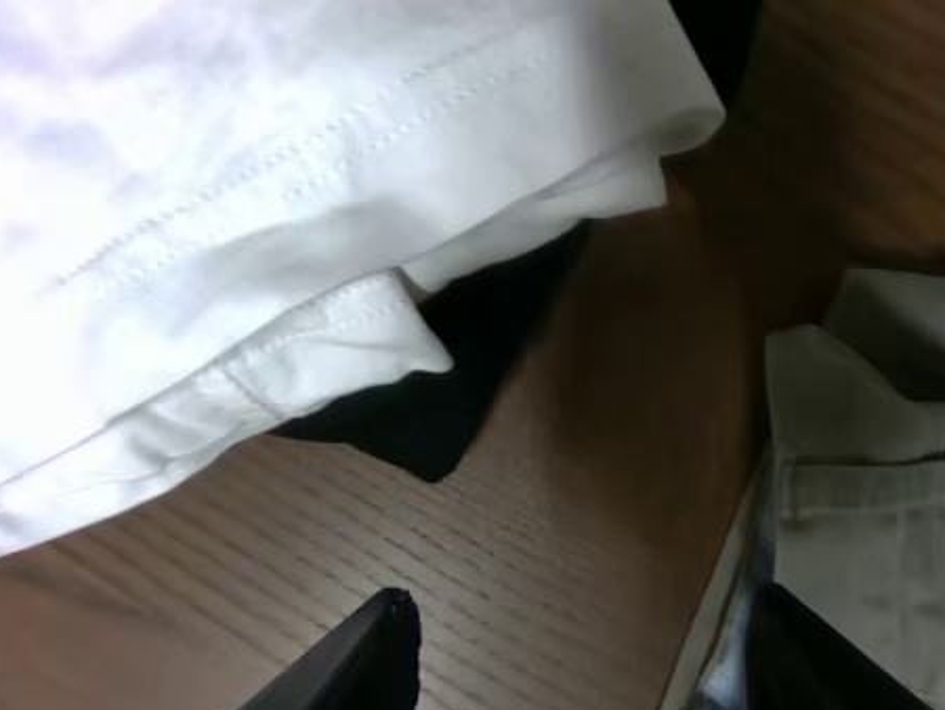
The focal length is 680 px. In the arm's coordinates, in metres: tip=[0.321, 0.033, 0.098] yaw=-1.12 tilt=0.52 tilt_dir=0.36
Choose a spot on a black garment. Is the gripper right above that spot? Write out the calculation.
Black garment: at (408, 421)
Spot straight below the gripper: (543, 515)
Error right in the picture ≈ -0.035 m
Error up in the picture ≈ 0.028 m
Picture right, in the arm's axes = (cos(yaw), sin(yaw)) = (cos(-1.12), sin(-1.12)) = (0.436, -0.900)
Picture up, in the arm's axes = (-sin(yaw), cos(yaw)) = (0.900, 0.436)
Move = error right · picture right + error up · picture up = -0.035 · (0.436, -0.900) + 0.028 · (0.900, 0.436) = (0.010, 0.044) m
Target = tip + move = (0.321, 0.033) + (0.010, 0.044) = (0.331, 0.077) m
Distance to move = √(0.010² + 0.044²) = 0.045 m
Lined up (within 0.02 m)? 0.045 ≥ 0.02, so no
